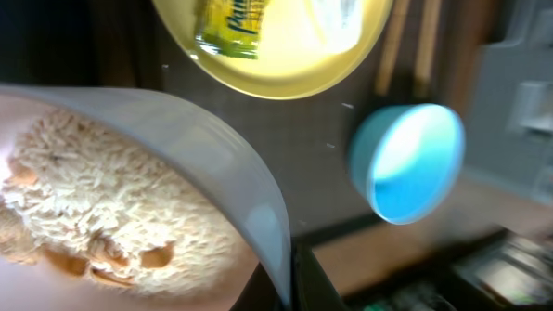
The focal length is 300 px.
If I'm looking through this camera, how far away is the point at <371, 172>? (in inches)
Seen from the camera, the point at <371, 172> lies at a depth of 10 inches.

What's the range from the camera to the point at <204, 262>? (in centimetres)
The camera sees the point at <204, 262> at a depth of 12 centimetres.

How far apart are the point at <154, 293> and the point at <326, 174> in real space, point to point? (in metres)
distance from the point at <154, 293> to the point at <326, 174> is roughly 0.20 metres

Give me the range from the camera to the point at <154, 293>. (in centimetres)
In camera coordinates, the point at <154, 293> has a depth of 13 centimetres.

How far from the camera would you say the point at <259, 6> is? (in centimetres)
Looking through the camera, the point at <259, 6> is about 21 centimetres away.

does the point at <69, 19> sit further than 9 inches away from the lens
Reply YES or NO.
NO.

